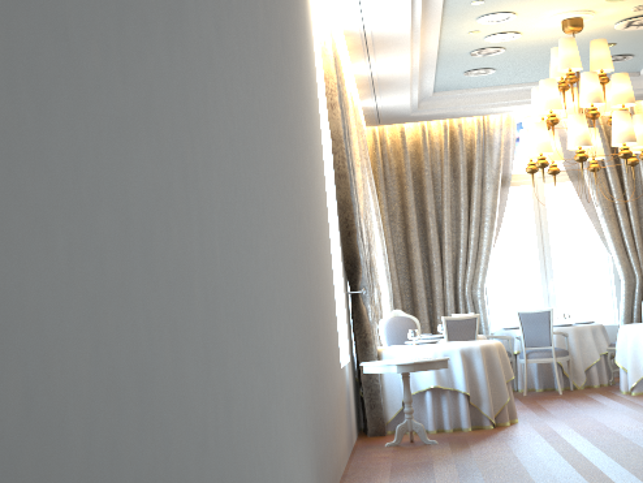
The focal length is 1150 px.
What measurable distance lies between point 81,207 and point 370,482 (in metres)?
6.67

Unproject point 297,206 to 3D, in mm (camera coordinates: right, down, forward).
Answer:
(-152, -219, 7183)

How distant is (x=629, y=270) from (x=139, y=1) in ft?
50.4

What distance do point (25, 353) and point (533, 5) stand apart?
11.2 meters

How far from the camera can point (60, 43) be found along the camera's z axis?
7.26 feet

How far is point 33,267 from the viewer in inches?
76.7

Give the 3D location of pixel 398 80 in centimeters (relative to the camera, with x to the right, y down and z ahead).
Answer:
(96, -202, 1447)

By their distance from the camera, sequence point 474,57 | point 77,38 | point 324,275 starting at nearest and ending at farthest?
point 77,38, point 324,275, point 474,57

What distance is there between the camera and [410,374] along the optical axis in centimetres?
1175

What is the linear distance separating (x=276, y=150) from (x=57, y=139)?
4.07 m

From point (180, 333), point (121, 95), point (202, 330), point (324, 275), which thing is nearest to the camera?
point (121, 95)

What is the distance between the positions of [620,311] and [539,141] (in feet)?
18.8

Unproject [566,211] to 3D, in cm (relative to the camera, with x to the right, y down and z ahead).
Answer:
(506, -64, 2455)

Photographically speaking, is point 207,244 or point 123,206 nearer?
point 123,206

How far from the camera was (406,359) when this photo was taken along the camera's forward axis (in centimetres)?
1097

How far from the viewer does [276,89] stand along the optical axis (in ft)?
21.3

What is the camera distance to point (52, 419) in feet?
6.54

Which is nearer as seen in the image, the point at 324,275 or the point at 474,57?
the point at 324,275

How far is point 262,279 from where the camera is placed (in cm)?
511

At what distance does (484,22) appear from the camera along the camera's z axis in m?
12.9

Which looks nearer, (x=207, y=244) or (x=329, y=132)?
(x=207, y=244)

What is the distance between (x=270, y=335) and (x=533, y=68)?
11.4 meters

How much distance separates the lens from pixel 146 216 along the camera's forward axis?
2.87 meters
